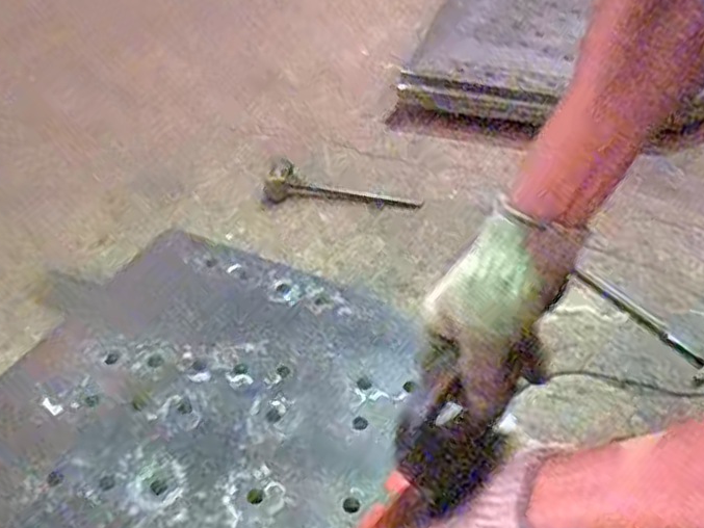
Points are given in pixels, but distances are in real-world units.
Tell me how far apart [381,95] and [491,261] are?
5.464 ft

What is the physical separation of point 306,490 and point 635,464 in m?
0.657

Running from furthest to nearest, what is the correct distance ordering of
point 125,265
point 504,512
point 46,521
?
point 125,265, point 46,521, point 504,512

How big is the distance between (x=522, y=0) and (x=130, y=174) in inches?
53.54

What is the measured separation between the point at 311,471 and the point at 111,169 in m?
0.840

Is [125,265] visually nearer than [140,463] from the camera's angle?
No

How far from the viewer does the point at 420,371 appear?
1160 mm

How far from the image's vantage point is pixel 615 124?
0.440 m

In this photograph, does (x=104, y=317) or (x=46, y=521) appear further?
(x=104, y=317)

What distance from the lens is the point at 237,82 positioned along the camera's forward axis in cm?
181.5

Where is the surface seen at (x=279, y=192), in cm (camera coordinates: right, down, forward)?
(-16.3, -15.9, 163.4)

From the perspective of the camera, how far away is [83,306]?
1.303m

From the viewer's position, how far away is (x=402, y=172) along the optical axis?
69.41 inches

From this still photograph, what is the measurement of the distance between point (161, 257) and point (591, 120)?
1.101 m

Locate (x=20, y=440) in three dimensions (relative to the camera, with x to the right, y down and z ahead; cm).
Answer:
(-48.6, 25.8, 107.5)

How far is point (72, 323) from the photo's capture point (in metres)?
1.268

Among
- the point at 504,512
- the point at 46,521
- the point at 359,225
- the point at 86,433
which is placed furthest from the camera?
the point at 359,225

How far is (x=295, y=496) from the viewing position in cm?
102.0

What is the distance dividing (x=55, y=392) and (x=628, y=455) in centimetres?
93.6

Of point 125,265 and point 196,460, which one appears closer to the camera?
point 196,460

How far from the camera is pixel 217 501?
101.0cm

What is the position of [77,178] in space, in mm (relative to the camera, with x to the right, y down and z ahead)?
(-563, -176, 1501)

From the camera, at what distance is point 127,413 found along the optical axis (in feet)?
3.667
